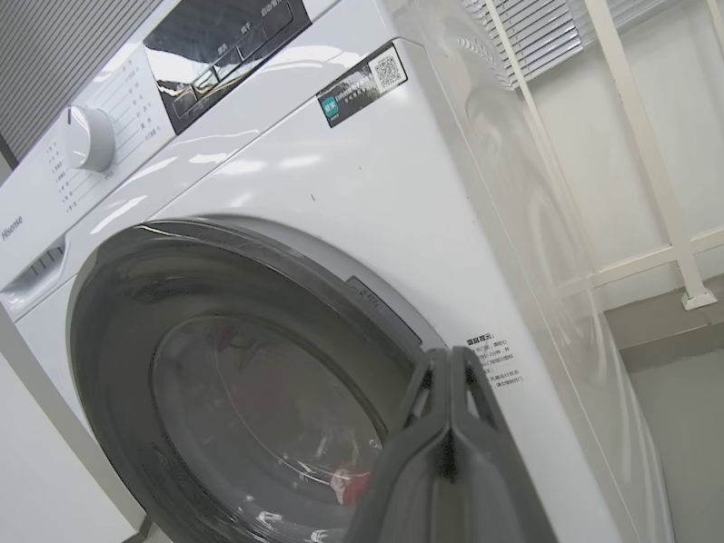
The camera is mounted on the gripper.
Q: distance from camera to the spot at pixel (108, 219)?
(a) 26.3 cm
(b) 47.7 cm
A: b
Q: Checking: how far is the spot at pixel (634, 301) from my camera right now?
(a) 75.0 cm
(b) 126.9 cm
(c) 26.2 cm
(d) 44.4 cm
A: b
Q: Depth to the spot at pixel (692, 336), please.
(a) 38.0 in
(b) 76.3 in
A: a
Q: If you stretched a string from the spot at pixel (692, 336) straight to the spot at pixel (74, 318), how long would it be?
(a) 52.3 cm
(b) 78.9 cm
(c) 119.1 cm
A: c
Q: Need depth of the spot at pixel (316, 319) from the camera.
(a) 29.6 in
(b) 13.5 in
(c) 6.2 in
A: b
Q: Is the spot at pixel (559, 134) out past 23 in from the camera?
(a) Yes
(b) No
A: a
